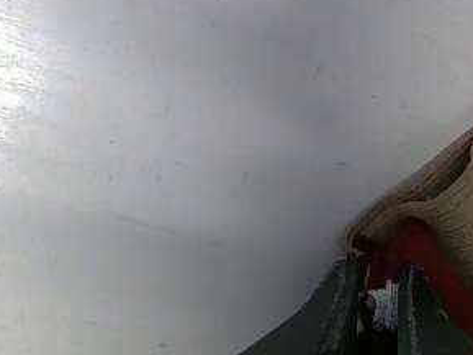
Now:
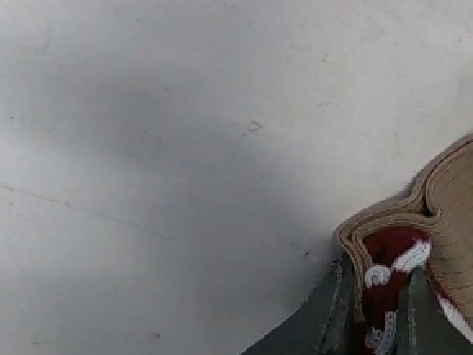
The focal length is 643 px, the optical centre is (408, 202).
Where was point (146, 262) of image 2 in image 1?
[249, 282]
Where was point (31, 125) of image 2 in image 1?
[156, 173]
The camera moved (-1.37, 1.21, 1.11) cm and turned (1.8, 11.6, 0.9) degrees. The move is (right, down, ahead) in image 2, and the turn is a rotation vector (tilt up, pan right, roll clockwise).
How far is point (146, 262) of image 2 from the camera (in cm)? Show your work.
Match in image 1: (249, 282)
Lens distortion: small
Corrected for the turn = (249, 282) rotated by (-1.8, -11.6, -0.9) degrees = (102, 313)
Disparity in y = 313 − 262 = 51 px
Pixels from centre = 313 − 202 = 111 px
Depth = (focal length × move down − pixels from centre × move ahead) / disparity = (643 × 1.21 − 111 × 1.11) / 51 = (778.03 − 123.21) / 51 = 654.82 / 51 = 12.8 cm
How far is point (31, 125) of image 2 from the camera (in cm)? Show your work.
Match in image 1: (156, 173)
Lens distortion: small
Corrected for the turn = (156, 173) rotated by (-1.8, -11.6, -0.9) degrees = (-10, 197)
Disparity in y = 197 − 125 = 72 px
Pixels from centre = 197 − 202 = -5 px
Depth = (focal length × move down − pixels from centre × move ahead) / disparity = (643 × 1.21 − (-5) × 1.11) / 72 = (778.03 − (-5.55)) / 72 = 783.58 / 72 = 10.9 cm
